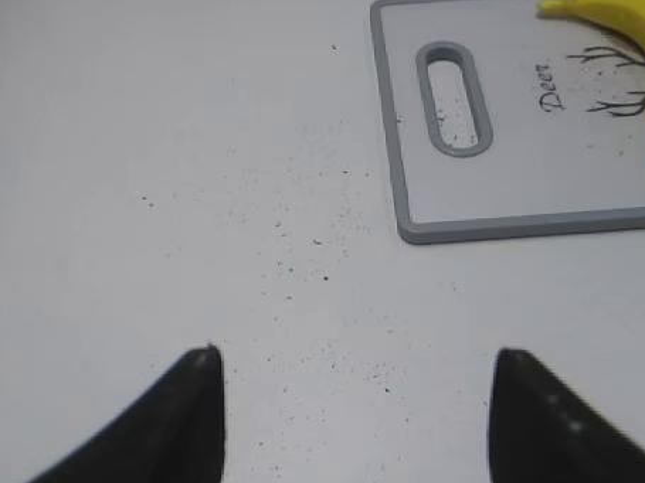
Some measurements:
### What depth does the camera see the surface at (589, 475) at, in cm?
8.0

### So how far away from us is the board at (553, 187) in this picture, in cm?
41.2

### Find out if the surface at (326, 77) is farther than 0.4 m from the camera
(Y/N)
Y.

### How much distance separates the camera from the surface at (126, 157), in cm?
46.0

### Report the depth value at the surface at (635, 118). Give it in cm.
43.9

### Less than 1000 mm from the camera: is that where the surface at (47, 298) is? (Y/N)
Y.

